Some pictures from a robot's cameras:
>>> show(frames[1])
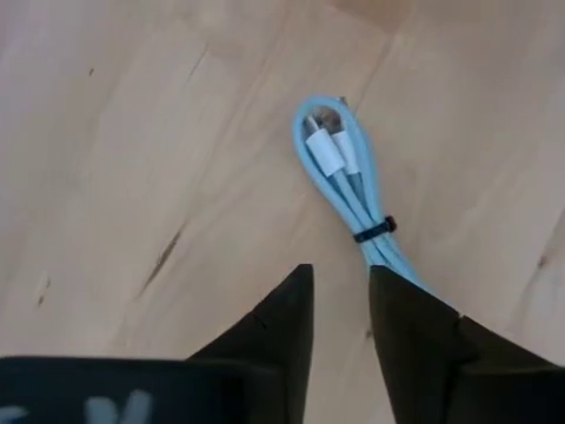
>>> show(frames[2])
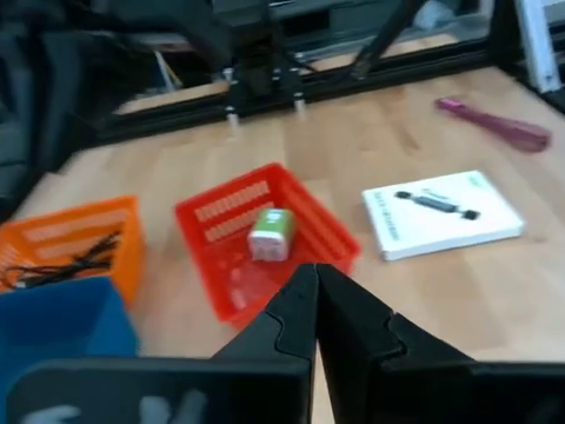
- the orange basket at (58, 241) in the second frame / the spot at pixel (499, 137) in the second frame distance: 51.4 centimeters
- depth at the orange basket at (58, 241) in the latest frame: 40.9 centimeters
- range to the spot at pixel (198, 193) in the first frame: 15.4 centimeters
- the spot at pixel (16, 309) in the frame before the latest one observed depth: 15.2 centimeters
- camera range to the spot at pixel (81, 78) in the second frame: 21.3 centimeters
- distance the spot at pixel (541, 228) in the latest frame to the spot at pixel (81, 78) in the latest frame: 37.0 centimeters
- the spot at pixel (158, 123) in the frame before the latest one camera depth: 15.6 centimeters
